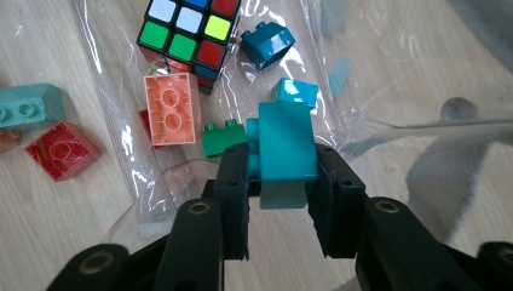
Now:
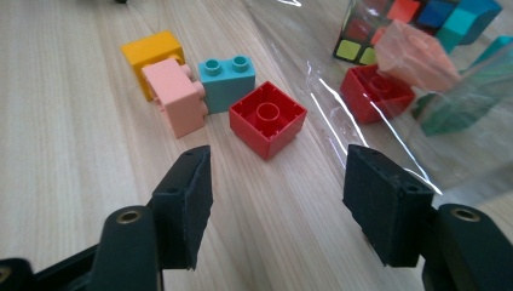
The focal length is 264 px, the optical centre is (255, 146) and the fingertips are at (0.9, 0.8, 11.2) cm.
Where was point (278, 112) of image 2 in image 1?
[69, 151]
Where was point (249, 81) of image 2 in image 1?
[43, 122]
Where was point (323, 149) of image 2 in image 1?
[122, 167]
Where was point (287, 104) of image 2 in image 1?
[77, 145]
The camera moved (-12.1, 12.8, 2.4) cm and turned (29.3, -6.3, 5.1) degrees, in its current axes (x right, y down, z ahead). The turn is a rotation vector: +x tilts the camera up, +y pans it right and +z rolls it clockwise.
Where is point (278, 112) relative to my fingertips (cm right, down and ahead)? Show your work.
In image 1: (69, 151)
Lens distortion: small
With the camera's turn undone = (69, 151) rotated by (-29.3, 6.3, -5.1) degrees = (91, 313)
Shift in y = 313 - 112 = 201 px
Pixels from centre = 313 - 146 = 167 px
Depth = (focal length * move down - pixels from centre * move ahead) / shift = (264 * 12.8 - 167 * 2.4) / 201 = (3379.2 - 400.8) / 201 = 2978.4 / 201 = 14.8 cm
Right of the camera = (x - centre x) * depth / focal length = (278 - 255) * 14.8 / 264 = 1.3 cm
Down from the camera = (y - centre y) * depth / focal length = (112 - 146) * 14.8 / 264 = -1.9 cm
From the fingertips = (right, down, depth) - fingertips = (1.3, -1.9, 14.8) - (0.9, 0.8, 11.2) = (0.4, -2.7, 3.6) cm
Between the fingers? no
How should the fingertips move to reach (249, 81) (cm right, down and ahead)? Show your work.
In image 1: (43, 122)
Lens distortion: small
With the camera's turn undone = (43, 122) rotated by (-29.3, 6.3, -5.1) degrees = (73, 279)
Shift in y = 279 - 81 = 198 px
Pixels from centre = 279 - 146 = 133 px
Depth = (focal length * move down - pixels from centre * move ahead) / shift = (264 * 12.8 - 133 * 2.4) / 198 = (3379.2 - 319.2) / 198 = 3060 / 198 = 15.5 cm
Right of the camera = (x - centre x) * depth / focal length = (249 - 255) * 15.5 / 264 = -0.4 cm
Down from the camera = (y - centre y) * depth / focal length = (81 - 146) * 15.5 / 264 = -3.8 cm
From the fingertips = (right, down, depth) - fingertips = (-0.4, -3.8, 15.5) - (0.9, 0.8, 11.2) = (-1.3, -4.6, 4.3) cm
Between the fingers? no
